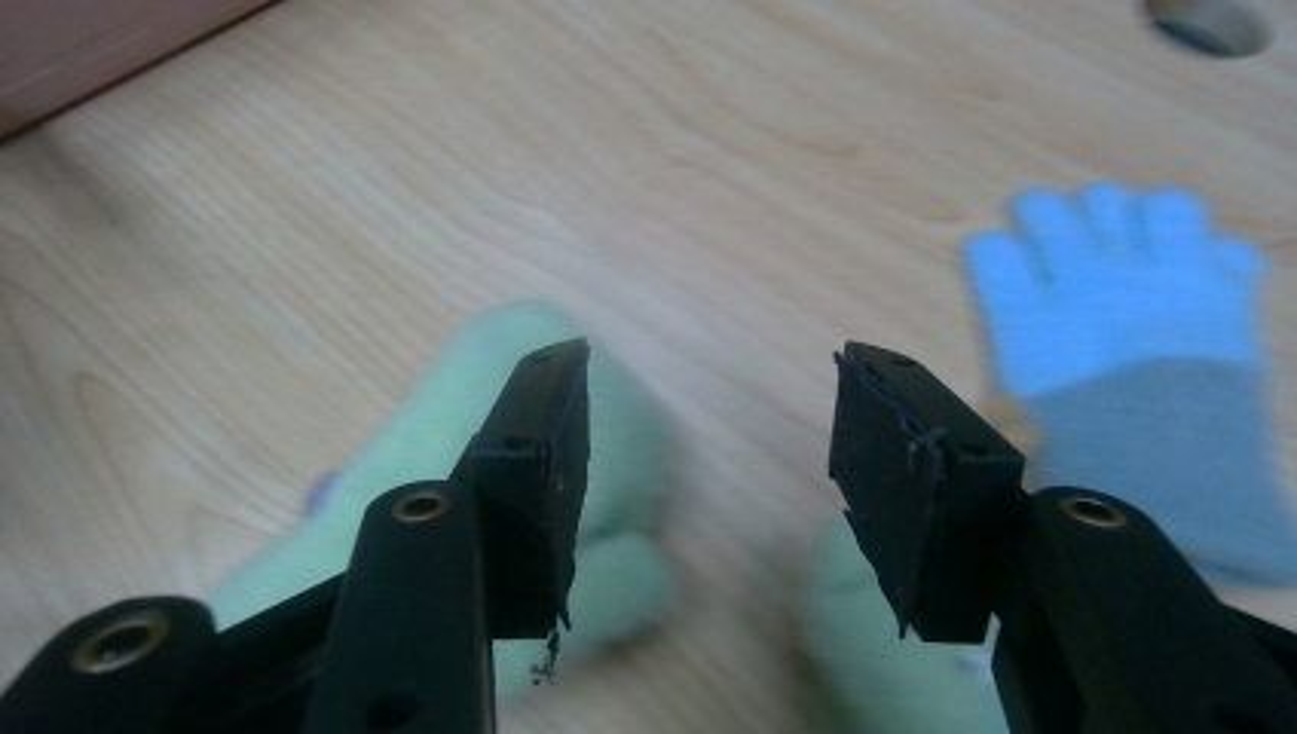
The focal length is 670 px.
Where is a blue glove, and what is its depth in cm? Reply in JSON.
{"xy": [1136, 341], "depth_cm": 18.6}
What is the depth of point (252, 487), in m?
0.173
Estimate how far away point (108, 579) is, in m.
0.161
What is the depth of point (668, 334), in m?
0.198
